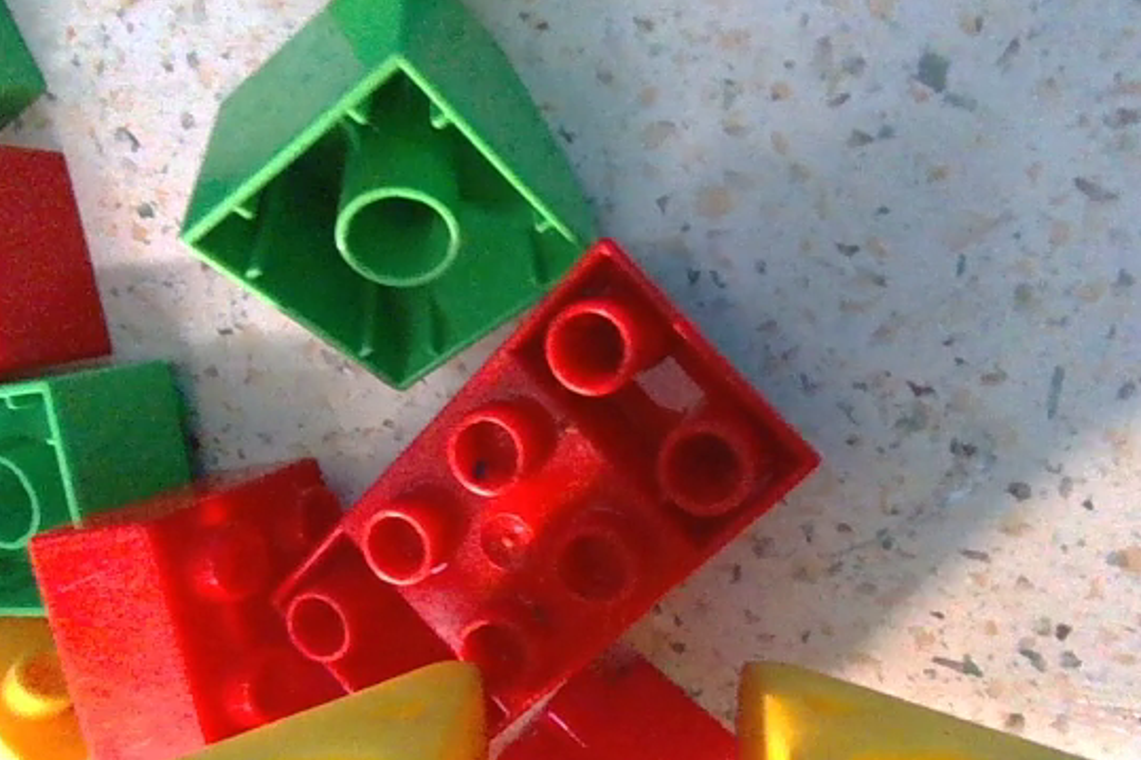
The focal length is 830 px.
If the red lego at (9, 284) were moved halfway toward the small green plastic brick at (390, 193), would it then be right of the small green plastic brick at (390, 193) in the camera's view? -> no
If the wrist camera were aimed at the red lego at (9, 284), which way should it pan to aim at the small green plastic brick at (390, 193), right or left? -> right
